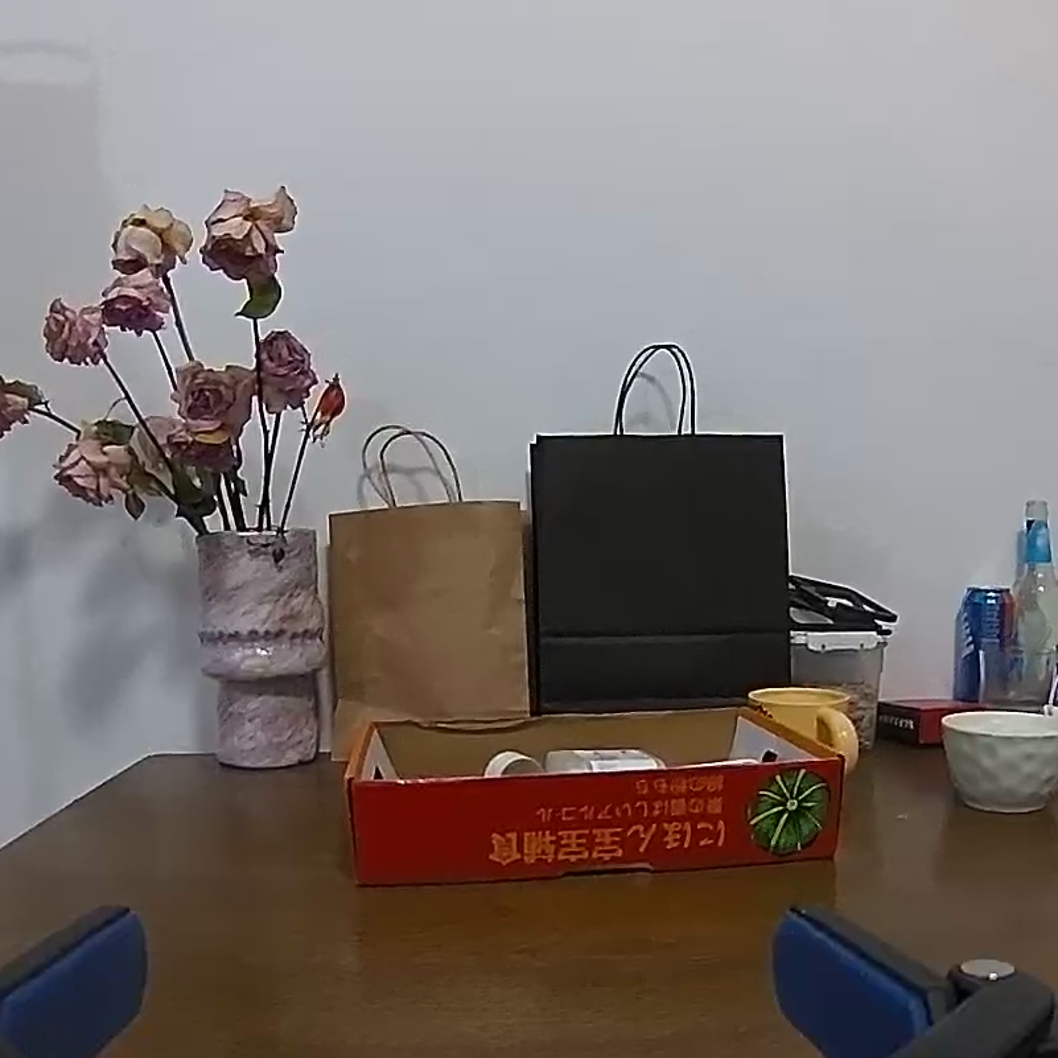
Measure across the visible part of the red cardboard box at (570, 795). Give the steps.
Real size ≈ 32.4 cm
Edge pixels: (349, 805), (842, 783)
Apparent size = √((842 − 349)² + (805 − 783)²) = 493 px
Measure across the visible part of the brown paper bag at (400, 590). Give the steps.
Real size ≈ 20.9 cm
Edge pixels: (327, 593), (523, 587)
Apparent size = √((523 − 327)² + (593 − 587)²) = 196 px
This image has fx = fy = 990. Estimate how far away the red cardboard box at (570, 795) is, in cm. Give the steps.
Distance = focal length × real size / apparent size = 990 × 32.4 / 493 = 65.1 cm
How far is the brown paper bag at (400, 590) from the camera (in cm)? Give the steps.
Distance = focal length × real size / apparent size = 990 × 20.9 / 196 = 105.6 cm
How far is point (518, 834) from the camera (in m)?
0.618
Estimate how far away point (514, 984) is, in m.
0.473
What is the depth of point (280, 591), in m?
0.968
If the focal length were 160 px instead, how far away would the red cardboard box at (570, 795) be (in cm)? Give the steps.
Distance = focal length × real size / apparent size = 160 × 32.4 / 493 = 10.5 cm
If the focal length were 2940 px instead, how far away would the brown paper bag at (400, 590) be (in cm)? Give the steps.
Distance = focal length × real size / apparent size = 2940 × 20.9 / 196 = 313.5 cm
